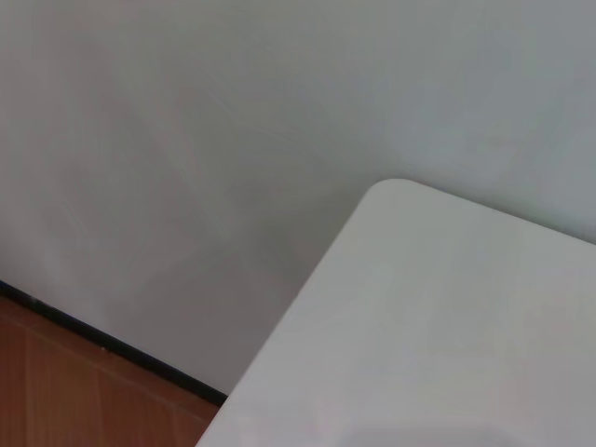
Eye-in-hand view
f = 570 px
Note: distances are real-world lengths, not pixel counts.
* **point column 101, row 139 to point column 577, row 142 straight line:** 474 millimeters
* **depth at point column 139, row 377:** 1159 millimeters
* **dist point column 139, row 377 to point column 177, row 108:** 777 millimeters
